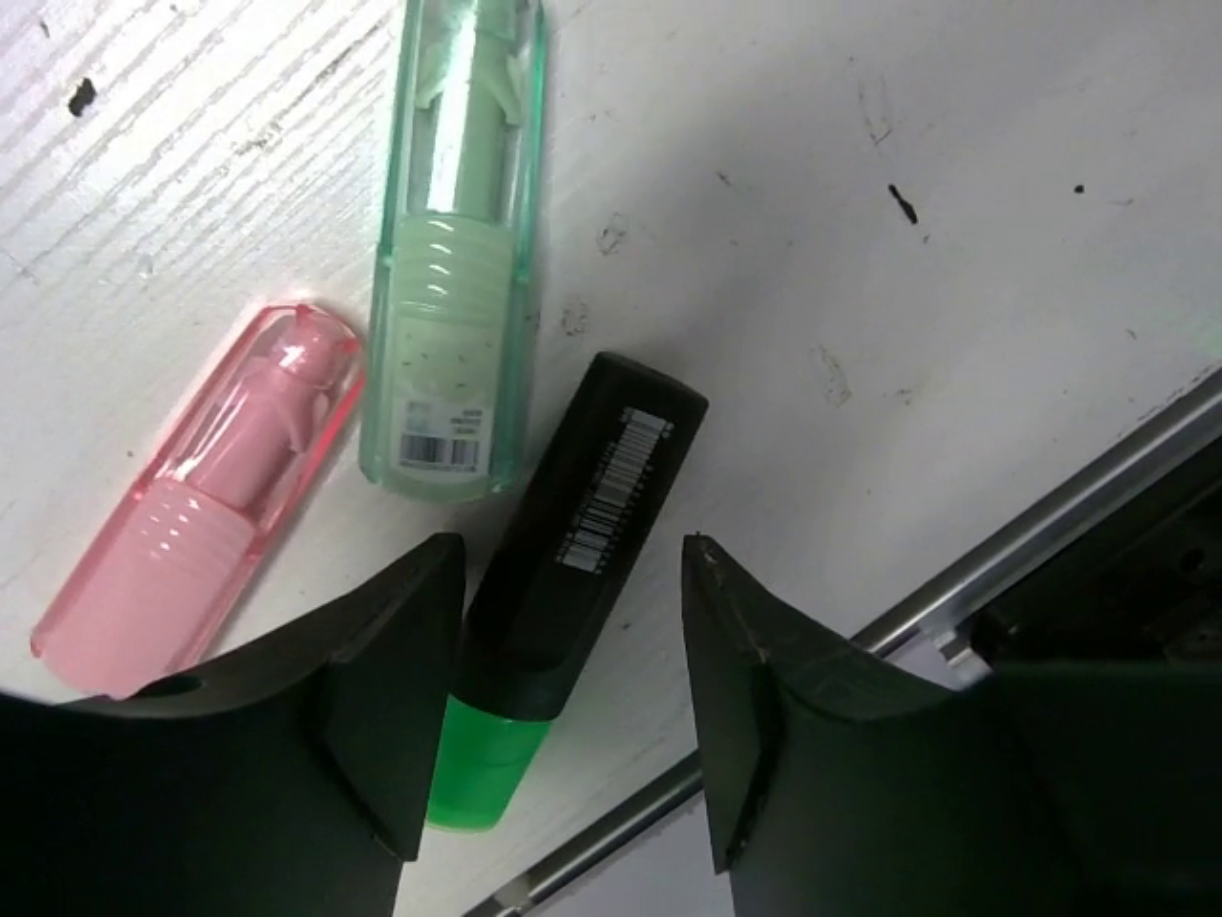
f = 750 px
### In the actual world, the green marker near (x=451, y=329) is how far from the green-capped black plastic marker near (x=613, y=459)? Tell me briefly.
Best guess: 3.6 centimeters.

